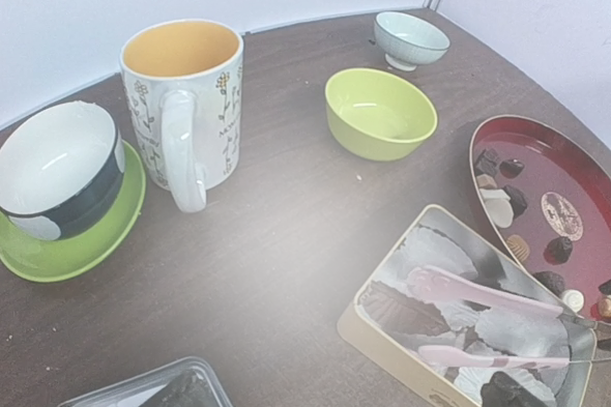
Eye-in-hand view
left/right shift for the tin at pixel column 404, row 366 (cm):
3.9 right
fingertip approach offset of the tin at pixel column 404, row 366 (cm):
8.7
